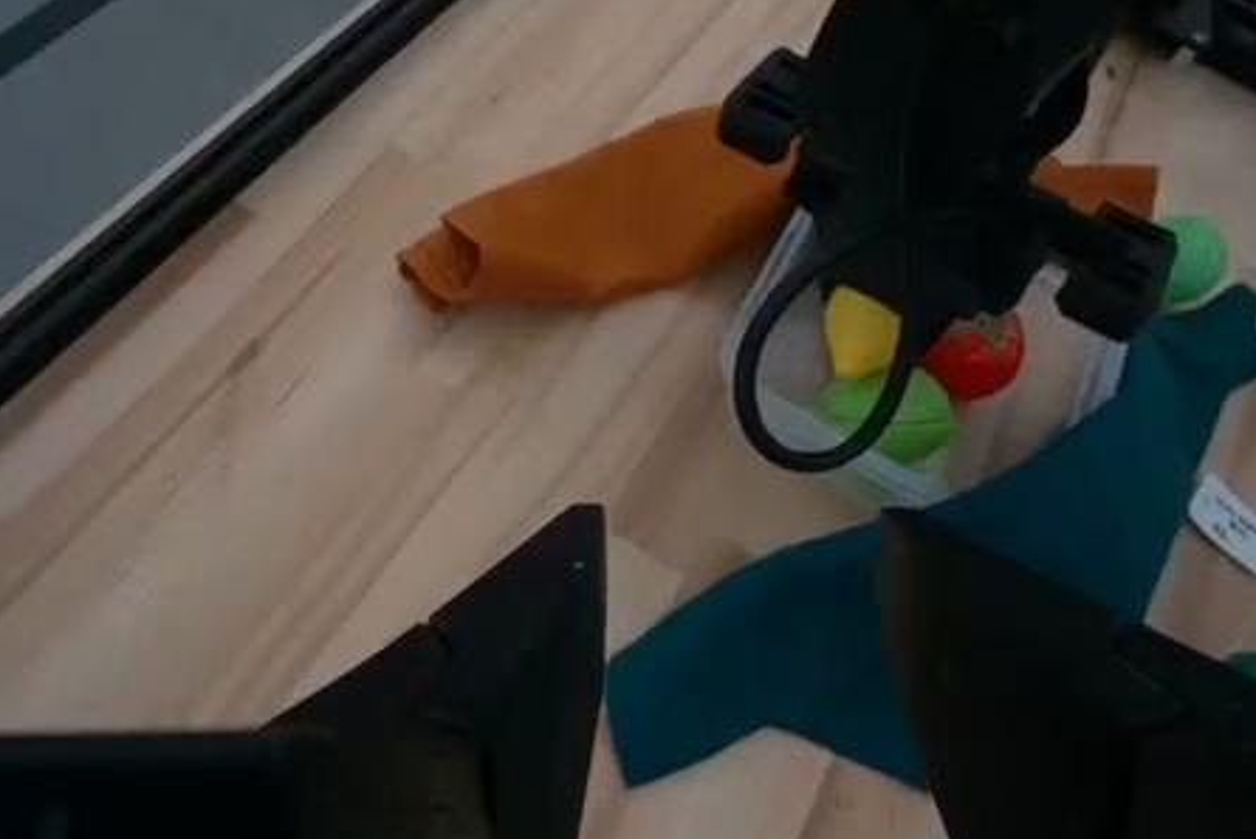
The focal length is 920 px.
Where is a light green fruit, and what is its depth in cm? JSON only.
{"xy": [1198, 275], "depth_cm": 51.5}
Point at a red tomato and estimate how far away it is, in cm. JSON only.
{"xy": [972, 360], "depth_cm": 44.6}
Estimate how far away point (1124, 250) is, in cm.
34.2
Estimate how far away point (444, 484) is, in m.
0.419
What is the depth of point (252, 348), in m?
0.433
